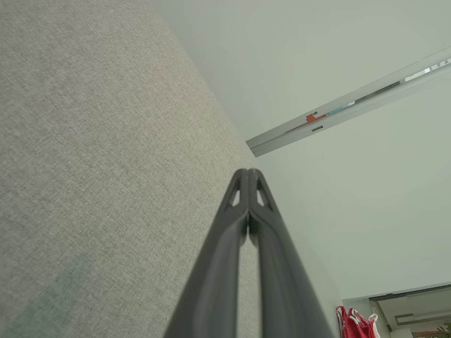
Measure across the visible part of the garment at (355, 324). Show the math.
Actual size ≈ 7.5 cm
Edges: (339, 324), (374, 324)
Apparent size = 374 - 339 = 35 px
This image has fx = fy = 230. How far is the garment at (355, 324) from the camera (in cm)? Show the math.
Distance = focal length × actual size / apparent size = 230 × 7.5 / 35 = 49.3 cm
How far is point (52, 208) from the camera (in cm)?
13.7
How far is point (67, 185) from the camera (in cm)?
14.8
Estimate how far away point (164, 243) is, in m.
0.20
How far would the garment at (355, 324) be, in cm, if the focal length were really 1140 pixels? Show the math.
Distance = focal length × actual size / apparent size = 1140 × 7.5 / 35 = 244.3 cm
